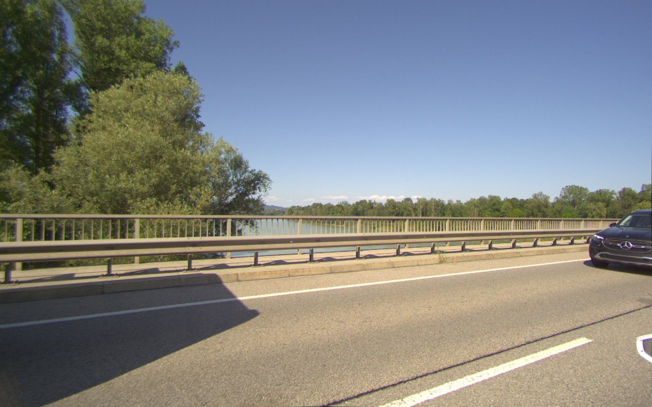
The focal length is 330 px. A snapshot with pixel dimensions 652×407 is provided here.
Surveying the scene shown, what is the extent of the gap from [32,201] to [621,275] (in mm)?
10833

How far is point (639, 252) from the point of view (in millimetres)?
8192

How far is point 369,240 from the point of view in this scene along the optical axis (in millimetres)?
8343

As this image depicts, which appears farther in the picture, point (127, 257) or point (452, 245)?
point (452, 245)

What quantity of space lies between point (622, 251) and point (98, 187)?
14.0 meters

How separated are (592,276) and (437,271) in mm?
3411

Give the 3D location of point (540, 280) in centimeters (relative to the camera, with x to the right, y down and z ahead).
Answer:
(437, 149, 690)

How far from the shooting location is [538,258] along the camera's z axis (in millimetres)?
9818

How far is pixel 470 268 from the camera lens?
8.00 metres

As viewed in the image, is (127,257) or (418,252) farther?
(418,252)

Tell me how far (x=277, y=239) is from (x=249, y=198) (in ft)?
22.4

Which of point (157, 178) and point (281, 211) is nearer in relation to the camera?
point (281, 211)

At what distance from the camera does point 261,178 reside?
13.7 metres

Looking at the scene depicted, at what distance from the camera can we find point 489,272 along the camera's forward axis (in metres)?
7.59

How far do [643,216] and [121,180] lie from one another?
14698mm

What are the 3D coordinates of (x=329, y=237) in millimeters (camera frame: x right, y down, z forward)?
(30, 703, 7818)

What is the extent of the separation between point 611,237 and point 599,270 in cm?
125

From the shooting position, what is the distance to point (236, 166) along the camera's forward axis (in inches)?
521

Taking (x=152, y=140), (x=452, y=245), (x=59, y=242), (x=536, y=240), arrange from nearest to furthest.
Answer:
(x=59, y=242) → (x=152, y=140) → (x=452, y=245) → (x=536, y=240)

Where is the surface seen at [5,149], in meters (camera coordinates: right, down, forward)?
(-2.84, -0.48, 2.94)

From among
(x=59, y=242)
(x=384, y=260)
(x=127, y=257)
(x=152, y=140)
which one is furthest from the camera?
(x=152, y=140)

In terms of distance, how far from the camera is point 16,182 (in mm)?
3275

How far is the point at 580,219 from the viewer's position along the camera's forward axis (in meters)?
16.5
